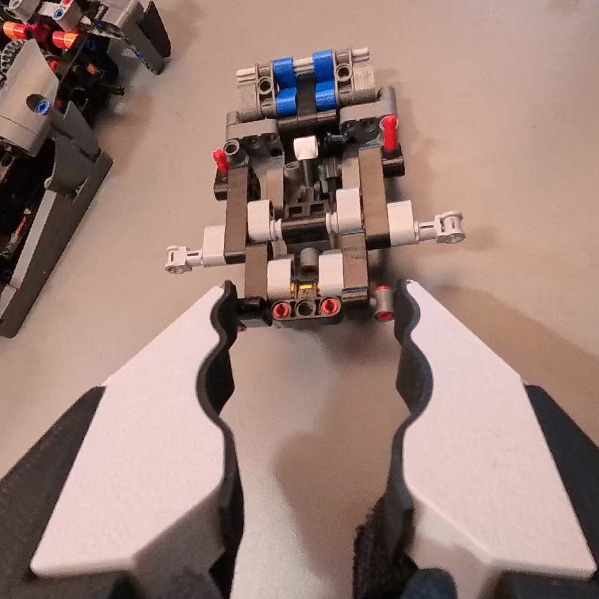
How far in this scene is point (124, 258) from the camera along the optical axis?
0.221 metres

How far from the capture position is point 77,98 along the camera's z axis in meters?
0.251

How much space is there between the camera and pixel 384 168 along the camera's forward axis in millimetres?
172

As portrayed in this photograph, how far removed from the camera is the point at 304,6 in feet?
0.787

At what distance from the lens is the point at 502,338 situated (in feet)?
0.512

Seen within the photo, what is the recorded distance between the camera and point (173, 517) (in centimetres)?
6.5

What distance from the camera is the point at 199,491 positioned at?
69 millimetres

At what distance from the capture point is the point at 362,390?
0.165 meters

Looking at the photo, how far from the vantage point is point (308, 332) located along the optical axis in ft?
0.589

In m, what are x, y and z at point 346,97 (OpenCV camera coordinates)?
(0.020, -0.079, 0.191)
